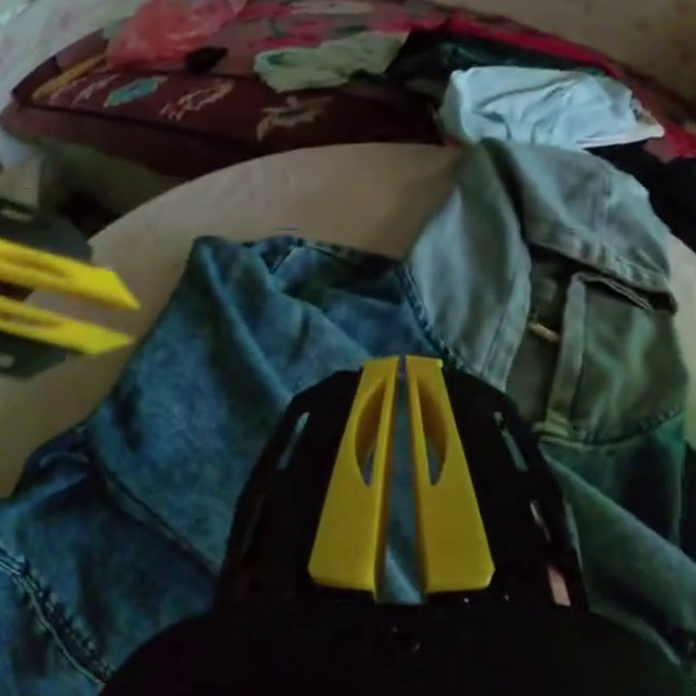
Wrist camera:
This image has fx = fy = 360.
Of point (611, 565) and point (404, 149), the one with the larger depth is point (404, 149).
Straight-line distance, point (552, 81) to point (404, 149): 9.2 inches.
In this image, the depth of point (552, 81) is roughly 14.1 inches.
The Euclidean distance from point (180, 79) to point (611, 565) measures 47.0 inches.
Looking at point (341, 562) and point (255, 234), the one further back is point (255, 234).
The distance of point (386, 194) from point (341, 562) is about 15.0 inches.
The camera's distance to point (180, 79) comes out to 29.4 inches.
The picture puts point (386, 194) at a depth of 14.8 inches.
